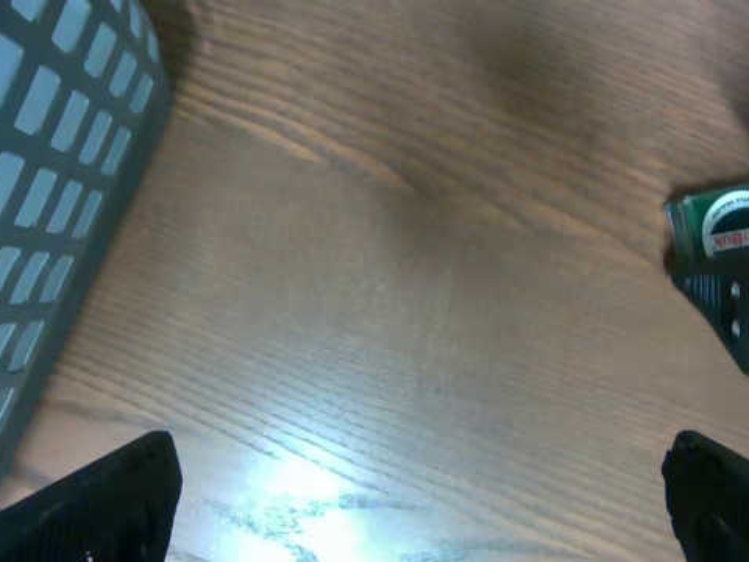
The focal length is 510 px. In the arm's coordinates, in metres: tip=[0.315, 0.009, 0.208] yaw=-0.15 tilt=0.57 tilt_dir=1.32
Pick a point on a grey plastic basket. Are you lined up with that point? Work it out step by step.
Grey plastic basket: pixel (44, 96)
Where the gripper would land: (392, 374)
Gap right in the image ~ -0.142 m
Gap up in the image ~ 0.117 m
Image right, in the arm's axes = (cos(yaw), sin(yaw)) = (cos(-0.15), sin(-0.15)) = (0.989, -0.149)
Image up, in the arm's axes = (-sin(yaw), cos(yaw)) = (0.149, 0.989)
Move = gap right * image right + gap up * image up = -0.142 * (0.989, -0.149) + 0.117 * (0.149, 0.989) = (-0.123, 0.137) m
Goal = tip + move = (0.315, 0.009) + (-0.123, 0.137) = (0.192, 0.146) m
Distance to move = sqrt((-0.123)**2 + 0.137**2) = 0.184 m
Lined up (within 0.02 m)? 0.184 >= 0.02, so no
